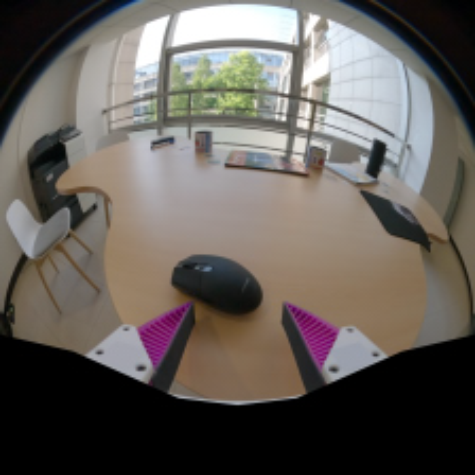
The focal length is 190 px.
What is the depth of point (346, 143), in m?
1.267
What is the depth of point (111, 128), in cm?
179.7
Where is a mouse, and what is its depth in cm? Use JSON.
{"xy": [221, 283], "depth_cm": 19.2}
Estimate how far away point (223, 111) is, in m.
1.637
